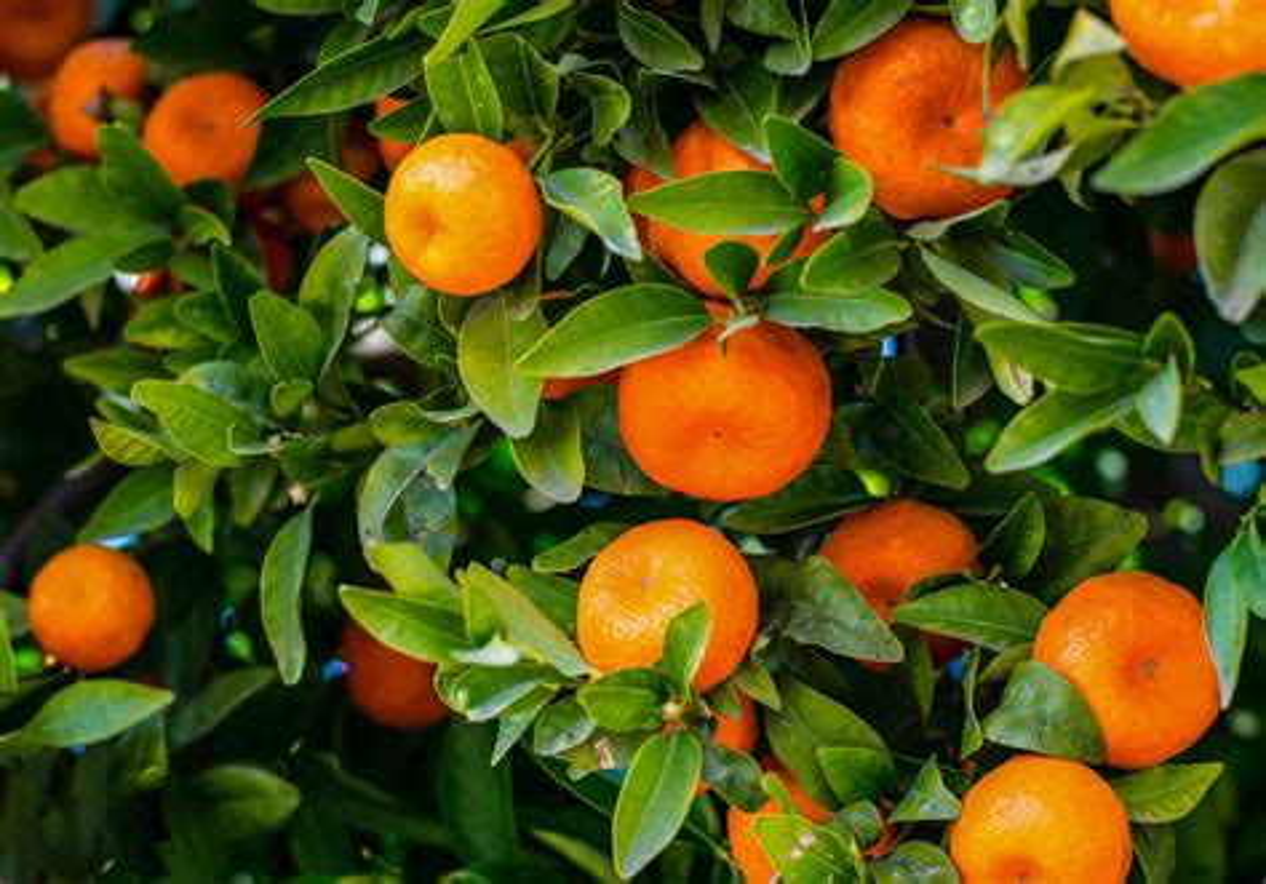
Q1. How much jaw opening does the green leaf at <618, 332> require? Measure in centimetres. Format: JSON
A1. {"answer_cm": 2.3}

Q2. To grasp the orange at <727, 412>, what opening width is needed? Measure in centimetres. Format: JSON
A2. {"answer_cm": 6.5}

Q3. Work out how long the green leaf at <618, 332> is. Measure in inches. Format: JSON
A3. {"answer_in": 2.3}

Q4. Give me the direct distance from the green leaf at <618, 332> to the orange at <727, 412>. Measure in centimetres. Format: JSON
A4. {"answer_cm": 4.1}

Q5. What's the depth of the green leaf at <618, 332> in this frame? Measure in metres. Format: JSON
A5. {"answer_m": 0.981}

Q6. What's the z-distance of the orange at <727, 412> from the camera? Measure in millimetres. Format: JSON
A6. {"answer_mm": 984}

